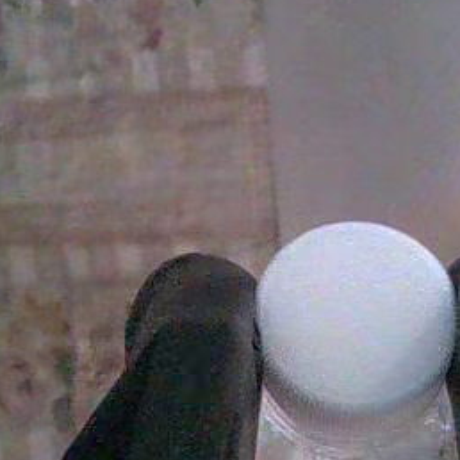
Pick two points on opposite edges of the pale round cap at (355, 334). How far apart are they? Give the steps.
Actual size ≈ 2.7 cm
Edges: (355, 223), (355, 434)
Size in pixels = 434 − 223 = 211 px
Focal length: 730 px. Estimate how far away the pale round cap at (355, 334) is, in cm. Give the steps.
Depth = focal length × actual size ÷ size in pixels = 730 × 2.7 ÷ 211 = 9.3 cm
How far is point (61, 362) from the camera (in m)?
0.69
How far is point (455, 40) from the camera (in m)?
0.60
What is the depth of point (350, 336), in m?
0.09
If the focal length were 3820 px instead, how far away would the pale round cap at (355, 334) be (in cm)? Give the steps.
Depth = focal length × actual size ÷ size in pixels = 3820 × 2.7 ÷ 211 = 48.9 cm
